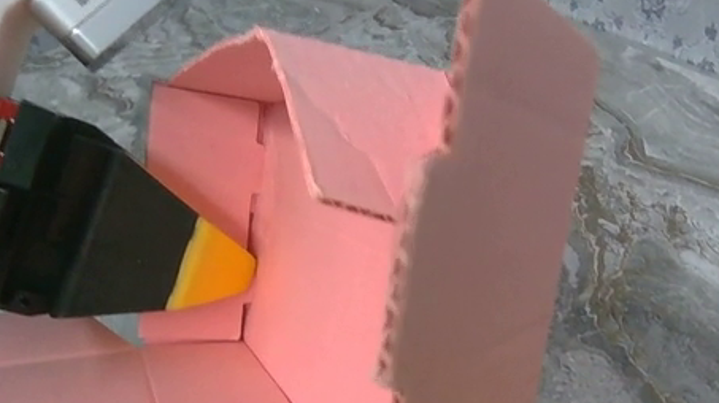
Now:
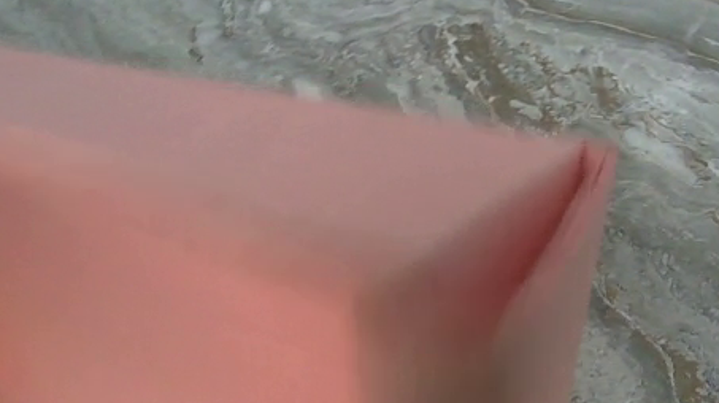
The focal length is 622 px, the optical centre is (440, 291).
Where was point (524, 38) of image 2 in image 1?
[622, 179]
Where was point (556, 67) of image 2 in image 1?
[641, 201]
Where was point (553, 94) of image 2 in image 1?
[632, 219]
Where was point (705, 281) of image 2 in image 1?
[716, 362]
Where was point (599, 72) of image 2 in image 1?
[674, 209]
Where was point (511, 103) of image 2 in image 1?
[599, 221]
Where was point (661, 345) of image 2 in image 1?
[665, 397]
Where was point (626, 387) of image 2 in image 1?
out of view
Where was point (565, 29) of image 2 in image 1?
[656, 177]
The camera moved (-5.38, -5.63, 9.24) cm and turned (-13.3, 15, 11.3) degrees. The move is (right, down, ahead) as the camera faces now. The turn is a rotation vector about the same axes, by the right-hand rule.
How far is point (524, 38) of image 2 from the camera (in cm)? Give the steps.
Match in image 1: (622, 179)
Lens distortion: small
Corrected for the turn = (622, 179) rotated by (13.3, -15, -11.3) degrees = (421, 8)
Parallax in x = 421 − 524 = -103 px
Pixels from centre = 421 − 440 = -19 px
Depth = (focal length × move right − pixels from centre × move ahead) ÷ parallax = (622 × (-5.38) − (-19) × 9.24) ÷ (-103) = (-3346.36 − (-175.56)) ÷ (-103) = -3170.8 ÷ (-103) = 30.8 cm
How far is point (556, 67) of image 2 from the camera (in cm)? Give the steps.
Match in image 1: (641, 201)
Lens distortion: small
Corrected for the turn = (641, 201) rotated by (13.3, -15, -11.3) degrees = (443, 30)
Parallax in x = 443 − 556 = -113 px
Pixels from centre = 443 − 440 = 3 px
Depth = (focal length × move right − pixels from centre × move ahead) ÷ parallax = (622 × (-5.38) − 3 × 9.24) ÷ (-113) = (-3346.36 − 27.72) ÷ (-113) = -3374.08 ÷ (-113) = 29.9 cm
